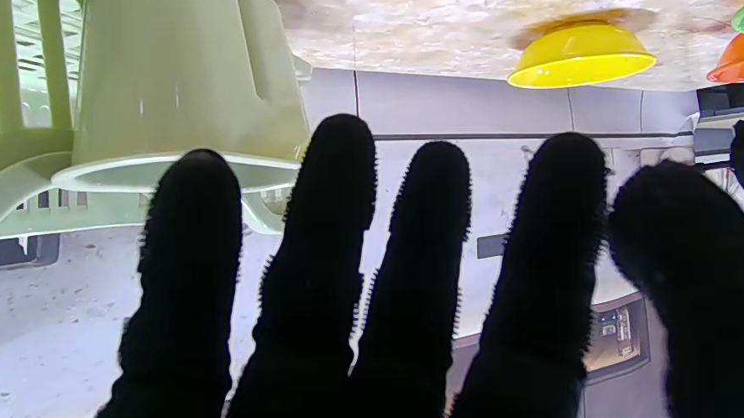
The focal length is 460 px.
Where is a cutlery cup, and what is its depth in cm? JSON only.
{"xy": [178, 60], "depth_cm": 17.4}
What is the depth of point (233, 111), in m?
0.187
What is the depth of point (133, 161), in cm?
16.0
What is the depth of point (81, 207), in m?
0.480
